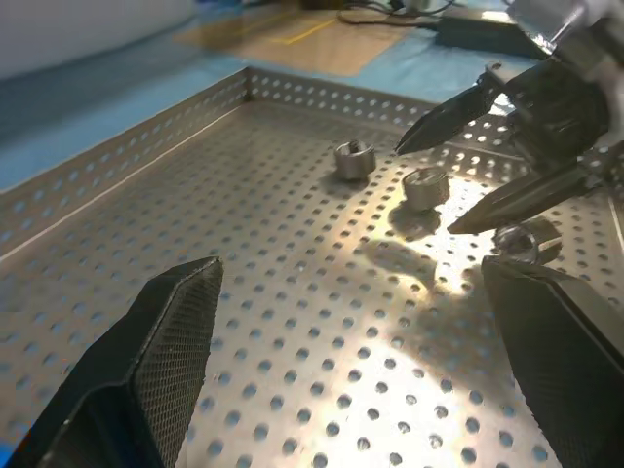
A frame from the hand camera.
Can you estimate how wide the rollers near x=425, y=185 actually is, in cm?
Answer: 3.3 cm
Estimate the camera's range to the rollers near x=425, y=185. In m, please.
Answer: 0.287 m
